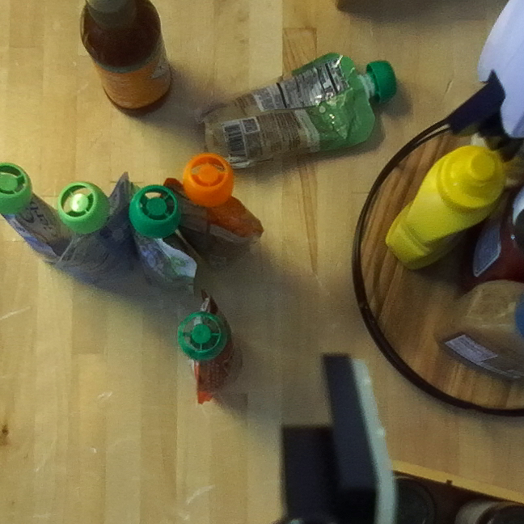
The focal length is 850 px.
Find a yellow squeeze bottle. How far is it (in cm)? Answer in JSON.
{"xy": [461, 188], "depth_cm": 52.3}
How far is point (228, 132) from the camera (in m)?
0.67
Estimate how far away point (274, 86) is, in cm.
68.0
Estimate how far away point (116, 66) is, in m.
0.60
